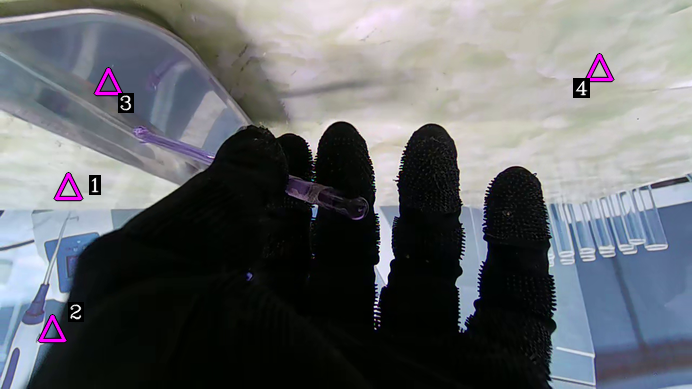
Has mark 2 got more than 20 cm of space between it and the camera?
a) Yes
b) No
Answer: a)
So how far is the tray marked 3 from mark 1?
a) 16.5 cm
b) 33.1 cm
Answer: b)
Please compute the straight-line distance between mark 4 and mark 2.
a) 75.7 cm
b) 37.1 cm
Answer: a)
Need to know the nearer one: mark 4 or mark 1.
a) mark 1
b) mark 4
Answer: b)
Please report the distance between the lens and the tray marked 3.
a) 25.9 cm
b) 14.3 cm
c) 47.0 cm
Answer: b)
